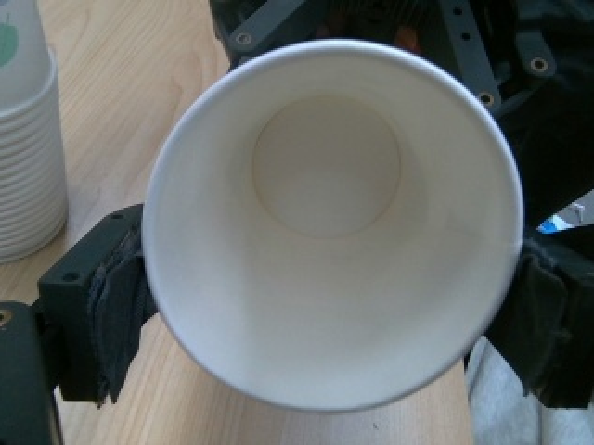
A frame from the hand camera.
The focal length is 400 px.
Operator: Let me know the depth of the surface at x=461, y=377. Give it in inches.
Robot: 10.4 inches
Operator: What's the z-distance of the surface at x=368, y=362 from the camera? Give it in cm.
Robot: 9.2 centimeters
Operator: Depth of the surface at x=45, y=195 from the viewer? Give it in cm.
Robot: 18.6 centimeters
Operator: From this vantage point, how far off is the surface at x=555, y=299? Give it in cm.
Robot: 7.7 centimeters
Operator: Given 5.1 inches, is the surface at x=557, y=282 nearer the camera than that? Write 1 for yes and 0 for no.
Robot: 1
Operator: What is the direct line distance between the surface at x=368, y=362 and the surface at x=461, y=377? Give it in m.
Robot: 0.203 meters
